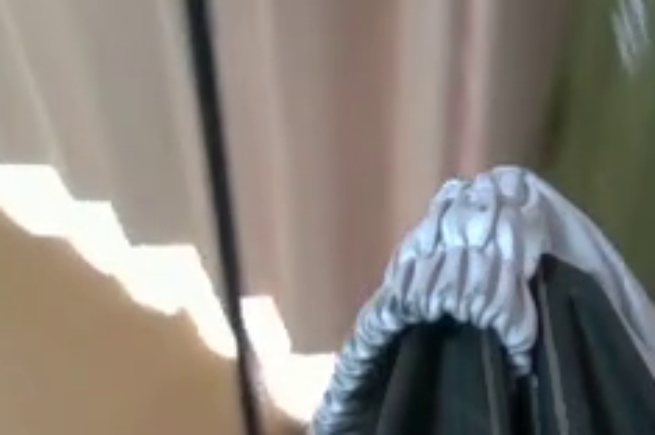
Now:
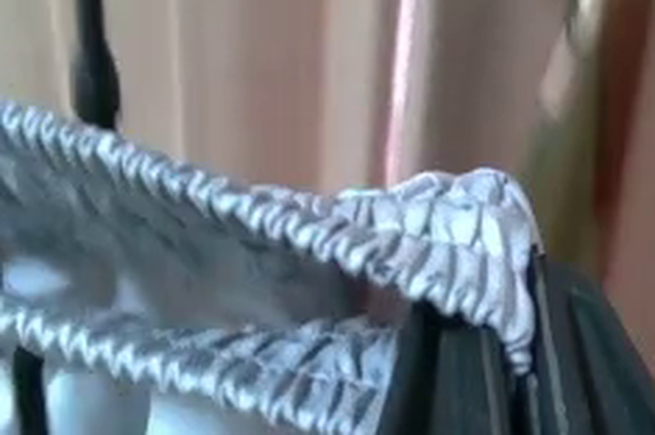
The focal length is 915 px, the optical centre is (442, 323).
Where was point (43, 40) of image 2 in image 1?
out of view
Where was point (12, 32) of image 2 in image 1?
out of view
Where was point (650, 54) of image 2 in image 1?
out of view
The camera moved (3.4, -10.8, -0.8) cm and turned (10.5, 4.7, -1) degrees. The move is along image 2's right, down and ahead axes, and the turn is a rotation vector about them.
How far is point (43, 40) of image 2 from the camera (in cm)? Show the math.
Match in image 1: out of view, so can't triangulate
Depth by eye ≈ 80.7 cm
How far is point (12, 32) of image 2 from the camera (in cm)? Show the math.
Match in image 1: out of view, so can't triangulate
Depth by eye ≈ 82.1 cm
